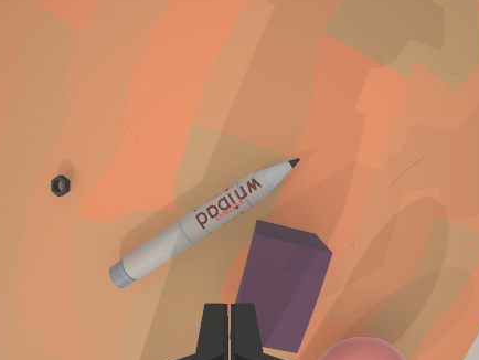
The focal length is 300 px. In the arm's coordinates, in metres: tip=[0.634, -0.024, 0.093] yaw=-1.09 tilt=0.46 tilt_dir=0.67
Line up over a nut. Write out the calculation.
Nut: at (56, 188)
Going straight down, the gripper lands at: (239, 264)
Gap right in the picture ≈ -0.129 m
Gap up in the picture ≈ 0.051 m
Picture right, in the arm's axes = (cos(yaw), sin(yaw)) = (cos(-1.09), sin(-1.09)) = (0.462, -0.887)
Picture up, in the arm's axes = (-sin(yaw), cos(yaw)) = (0.887, 0.462)
Move = gap right · picture right + gap up · picture up = -0.129 · (0.462, -0.887) + 0.051 · (0.887, 0.462) = (-0.014, 0.138) m
Goal = tip + move = (0.634, -0.024) + (-0.014, 0.138) = (0.620, 0.114) m
Distance to move = √((-0.014)² + 0.138²) = 0.139 m
Lined up already (within 0.02 m)? 0.139 ≥ 0.02, so no
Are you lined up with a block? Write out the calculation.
Block: at (284, 282)
Going straight down, the gripper lands at: (239, 264)
Gap right in the picture ≈ 0.024 m
Gap up in the picture ≈ 0.005 m (measured in the arm's xy plane; from this camera angle, the point appears below the landing spot)
Picture right, in the arm's axes = (cos(yaw), sin(yaw)) = (cos(-1.09), sin(-1.09)) = (0.462, -0.887)
Picture up, in the arm's axes = (-sin(yaw), cos(yaw)) = (0.887, 0.462)
Move = gap right · picture right + gap up · picture up = 0.024 · (0.462, -0.887) + 0.005 · (0.887, 0.462) = (0.016, -0.019) m
Goal = tip + move = (0.634, -0.024) + (0.016, -0.019) = (0.650, -0.043) m
Distance to move = √(0.016² + (-0.019)²) = 0.025 m
Lined up (within 0.02 m)? 0.025 ≥ 0.02, so no
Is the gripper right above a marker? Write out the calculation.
Marker: at (199, 223)
Going straight down, the gripper lands at: (239, 264)
Gap right in the picture ≈ -0.022 m
Gap up in the picture ≈ 0.029 m
Picture right, in the arm's axes = (cos(yaw), sin(yaw)) = (cos(-1.09), sin(-1.09)) = (0.462, -0.887)
Picture up, in the arm's axes = (-sin(yaw), cos(yaw)) = (0.887, 0.462)
Move = gap right · picture right + gap up · picture up = -0.022 · (0.462, -0.887) + 0.029 · (0.887, 0.462) = (0.016, 0.033) m
Goal = tip + move = (0.634, -0.024) + (0.016, 0.033) = (0.650, 0.009) m
Distance to move = √(0.016² + 0.033²) = 0.037 m
Lined up (within 0.02 m)? 0.037 ≥ 0.02, so no
